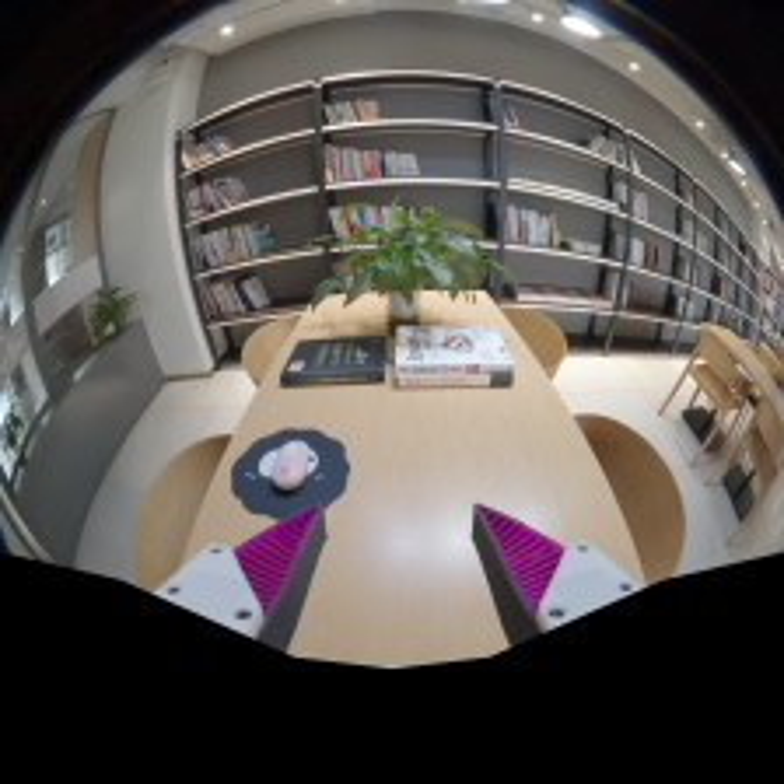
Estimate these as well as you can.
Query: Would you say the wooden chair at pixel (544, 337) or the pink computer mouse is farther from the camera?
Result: the wooden chair
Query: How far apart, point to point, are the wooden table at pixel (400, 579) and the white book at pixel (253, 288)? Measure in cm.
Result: approx. 227.6cm
